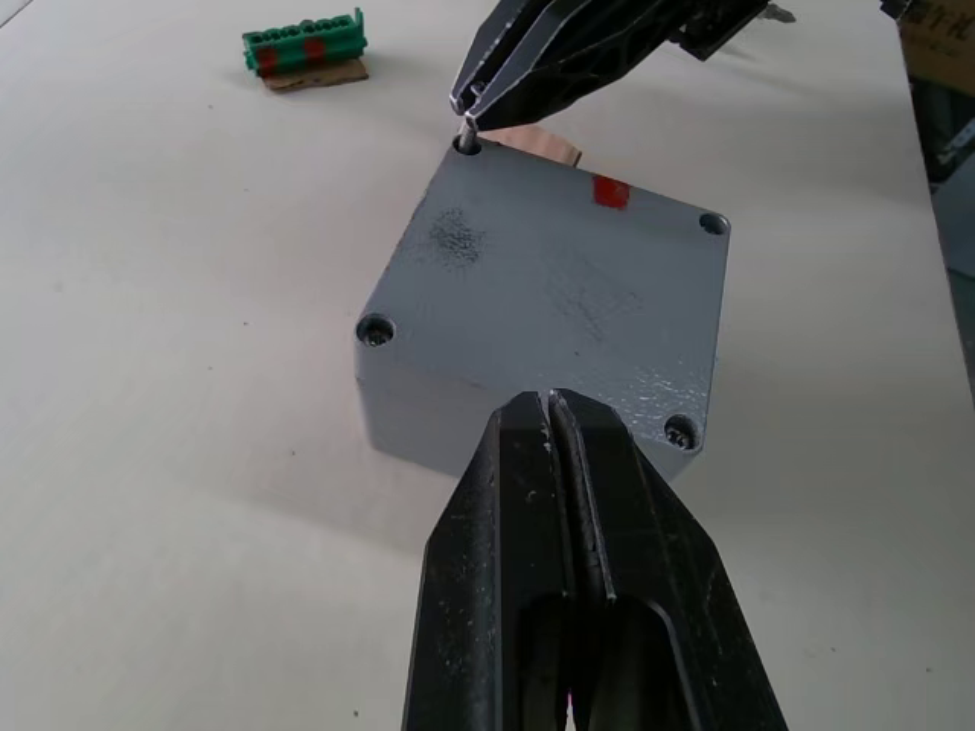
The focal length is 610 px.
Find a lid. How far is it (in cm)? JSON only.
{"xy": [564, 291], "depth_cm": 13.9}
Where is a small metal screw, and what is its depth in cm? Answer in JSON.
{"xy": [468, 137], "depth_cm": 15.4}
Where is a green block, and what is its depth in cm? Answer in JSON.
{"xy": [306, 43], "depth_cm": 23.8}
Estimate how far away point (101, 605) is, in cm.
14.6
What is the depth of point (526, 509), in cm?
6.5
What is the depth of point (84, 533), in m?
0.153
